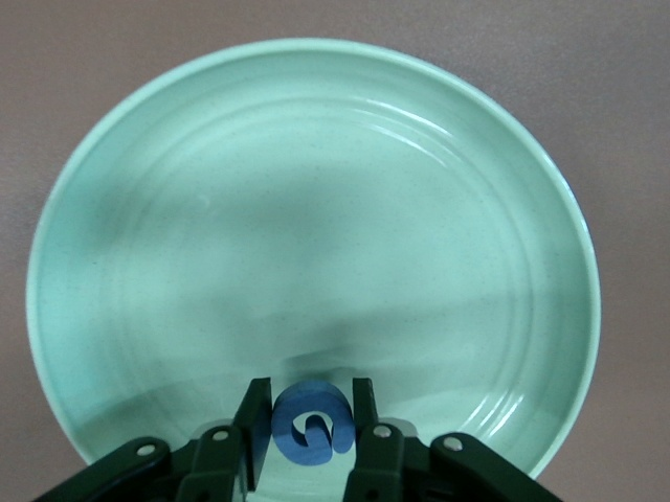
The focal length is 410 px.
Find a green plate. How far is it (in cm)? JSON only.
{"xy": [313, 187], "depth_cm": 14.9}
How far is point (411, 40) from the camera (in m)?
0.14
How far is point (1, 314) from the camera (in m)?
0.17
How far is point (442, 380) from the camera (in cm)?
16.5
